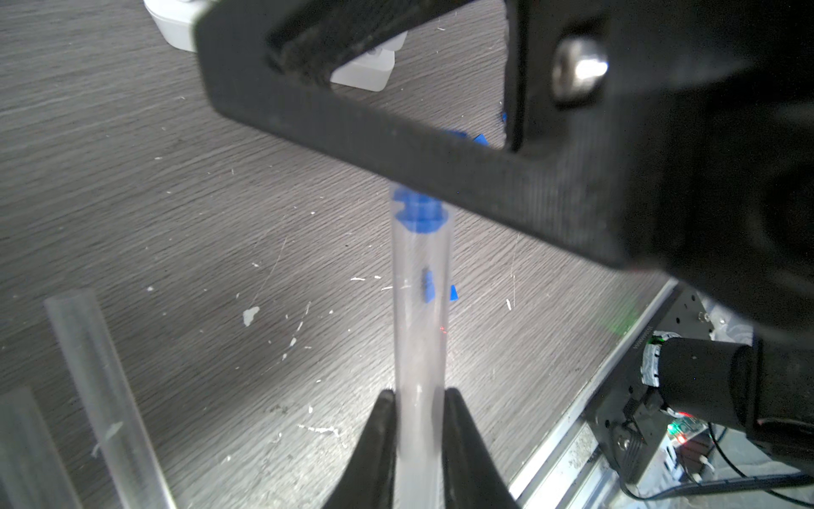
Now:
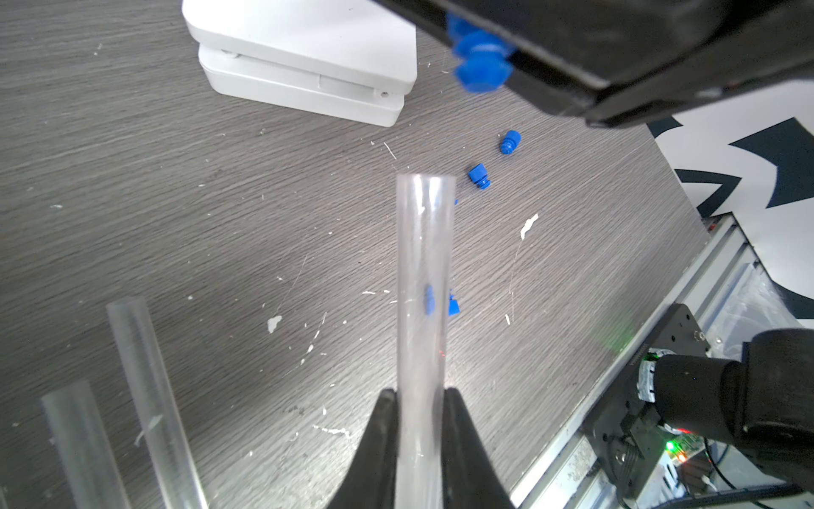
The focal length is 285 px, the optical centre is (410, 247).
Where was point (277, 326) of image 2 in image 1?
[253, 319]
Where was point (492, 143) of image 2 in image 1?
[493, 112]
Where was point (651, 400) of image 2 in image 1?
[655, 384]
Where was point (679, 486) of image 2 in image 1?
[678, 467]
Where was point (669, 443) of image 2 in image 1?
[670, 425]
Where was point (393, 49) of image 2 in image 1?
out of view
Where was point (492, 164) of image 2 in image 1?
[493, 135]
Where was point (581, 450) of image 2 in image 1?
[582, 437]
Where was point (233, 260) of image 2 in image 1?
[200, 245]
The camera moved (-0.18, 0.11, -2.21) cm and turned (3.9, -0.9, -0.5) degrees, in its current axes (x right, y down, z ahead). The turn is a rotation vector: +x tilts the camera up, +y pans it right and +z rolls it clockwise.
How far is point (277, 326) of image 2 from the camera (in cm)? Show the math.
Same point in image 1: (253, 319)
Lens distortion: small
Without the rotation = (253, 319) rotated by (-3.9, 0.9, 0.5) degrees = (255, 338)
Parallax in x = 255 - 277 = -22 px
Pixels from centre = 255 - 410 = -155 px
Depth = (focal length * move right - pixels from centre * move ahead) / parallax = (285 * (-0.18) - (-155) * (-2.21)) / (-22) = (-51.3 - 342.55) / (-22) = -393.85 / (-22) = 17.9 cm
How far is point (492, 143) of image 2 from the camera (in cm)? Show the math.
Same point in image 1: (493, 112)
Lens distortion: small
Without the rotation = (493, 112) rotated by (-3.9, 0.9, 0.5) degrees = (496, 135)
Parallax in y = 135 - 143 = -8 px, too small to triangulate
Depth by eye: about 29.8 cm
